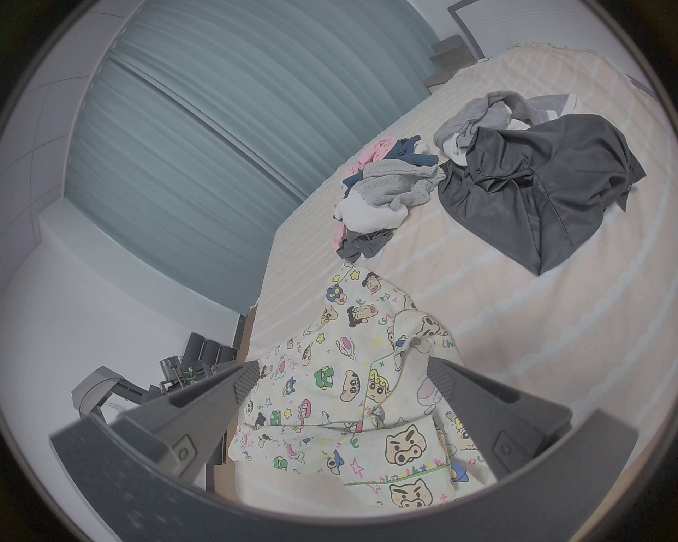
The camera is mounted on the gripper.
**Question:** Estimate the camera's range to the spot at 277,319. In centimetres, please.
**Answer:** About 59.0 cm from the camera.

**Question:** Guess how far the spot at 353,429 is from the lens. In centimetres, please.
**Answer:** It's 21.6 cm away.

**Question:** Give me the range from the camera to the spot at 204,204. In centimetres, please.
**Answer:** Depth: 127.9 cm.

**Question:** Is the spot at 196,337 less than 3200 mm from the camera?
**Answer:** yes

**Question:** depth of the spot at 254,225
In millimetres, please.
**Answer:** About 1506 mm from the camera.

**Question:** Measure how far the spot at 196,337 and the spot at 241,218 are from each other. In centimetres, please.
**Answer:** ~131.9 cm

